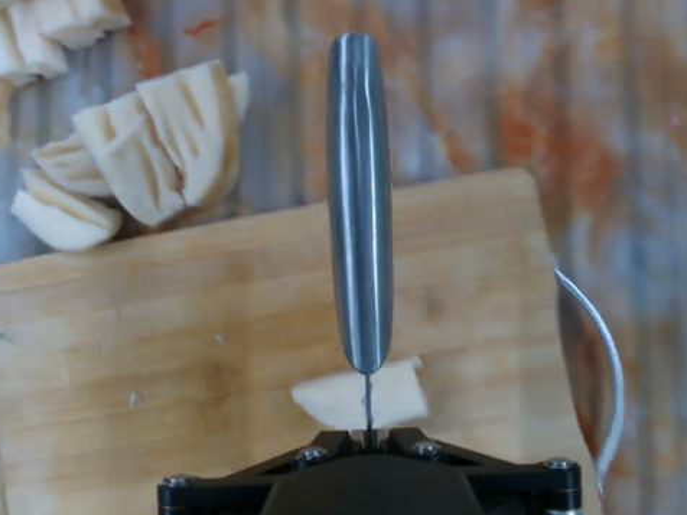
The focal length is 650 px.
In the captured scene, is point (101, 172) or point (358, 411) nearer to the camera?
point (358, 411)

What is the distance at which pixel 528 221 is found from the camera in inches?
14.37

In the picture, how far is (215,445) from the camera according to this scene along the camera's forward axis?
0.378 m

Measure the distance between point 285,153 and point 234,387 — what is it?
144 mm

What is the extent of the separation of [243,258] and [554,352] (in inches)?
7.32

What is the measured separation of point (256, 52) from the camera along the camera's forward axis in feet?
1.347

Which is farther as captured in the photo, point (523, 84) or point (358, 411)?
point (523, 84)

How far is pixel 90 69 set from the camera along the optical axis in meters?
0.424

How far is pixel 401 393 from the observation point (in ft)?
1.122

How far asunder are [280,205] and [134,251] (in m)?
0.090

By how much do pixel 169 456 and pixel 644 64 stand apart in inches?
14.14

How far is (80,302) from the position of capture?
394mm

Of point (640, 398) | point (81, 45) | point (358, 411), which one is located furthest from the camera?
point (81, 45)

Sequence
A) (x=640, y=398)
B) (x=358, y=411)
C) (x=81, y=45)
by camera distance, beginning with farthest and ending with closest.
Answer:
(x=81, y=45)
(x=640, y=398)
(x=358, y=411)

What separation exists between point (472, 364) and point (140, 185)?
0.701ft

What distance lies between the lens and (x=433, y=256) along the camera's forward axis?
37.1 centimetres

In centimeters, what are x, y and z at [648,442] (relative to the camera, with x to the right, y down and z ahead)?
(17.5, 10.6, 36.5)

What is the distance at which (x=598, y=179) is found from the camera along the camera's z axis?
1.241 ft

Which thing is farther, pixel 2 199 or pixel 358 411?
pixel 2 199

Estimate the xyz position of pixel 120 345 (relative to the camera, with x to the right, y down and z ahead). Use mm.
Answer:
(-130, 52, 389)

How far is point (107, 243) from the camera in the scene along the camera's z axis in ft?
1.319

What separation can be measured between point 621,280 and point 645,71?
0.124 m

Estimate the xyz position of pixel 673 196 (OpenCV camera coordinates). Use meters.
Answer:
(0.192, -0.035, 0.372)
